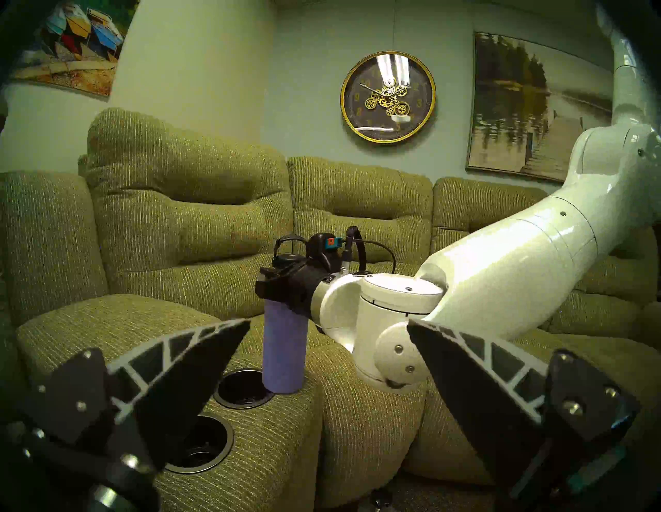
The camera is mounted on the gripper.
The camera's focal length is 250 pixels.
Find the distance between the point at (172, 292) and the camera.
66.4 cm.
Nearer to camera: the point at (198, 23), or the point at (220, 446)?
Looks like the point at (220, 446).
Say the depth of the point at (261, 22).
151.0 cm, roughly.
